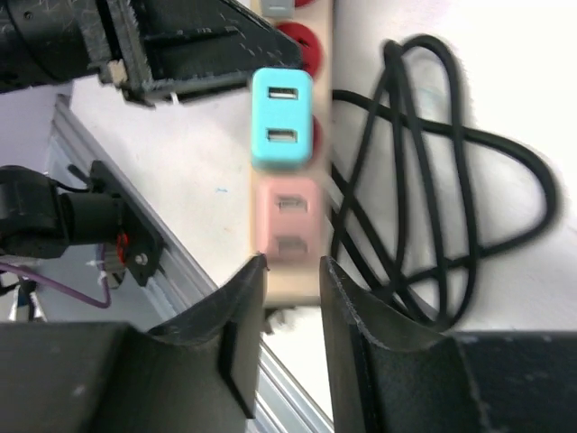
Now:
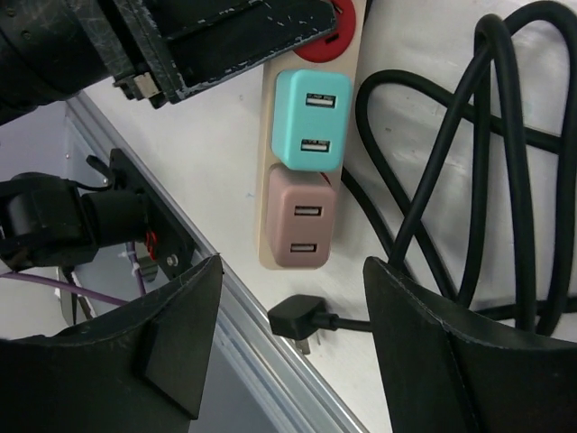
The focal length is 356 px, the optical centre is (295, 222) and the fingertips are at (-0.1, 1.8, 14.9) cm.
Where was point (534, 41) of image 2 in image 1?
[424, 61]
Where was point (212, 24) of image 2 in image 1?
[189, 38]
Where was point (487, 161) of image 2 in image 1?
[402, 148]
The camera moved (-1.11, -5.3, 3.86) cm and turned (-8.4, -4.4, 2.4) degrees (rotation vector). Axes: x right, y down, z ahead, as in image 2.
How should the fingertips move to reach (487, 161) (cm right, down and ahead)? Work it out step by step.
Match in image 1: (402, 148)
Lens distortion: small
With the camera's turn undone = (402, 148) rotated by (8.4, 4.4, -2.4) degrees = (434, 83)
Shift in y = 83 - 161 = -78 px
Pixels from centre = 83 - 222 = -139 px
Depth = (focal length * move down - pixels from centre * move ahead) / shift = (356 * (-5.3) - (-139) * 3.86) / (-78) = (-1886.8 - (-536.54)) / (-78) = -1350.26 / (-78) = 17.3 cm
Right of the camera = (x - centre x) * depth / focal length = (487 - 295) * 17.3 / 356 = 9.3 cm
Down from the camera = (y - centre y) * depth / focal length = (161 - 222) * 17.3 / 356 = -3.0 cm
From the fingertips = (right, down, depth) - fingertips = (9.3, -3.0, 17.3) - (-0.1, 1.8, 14.9) = (9.4, -4.8, 2.4) cm
Between the fingers? no
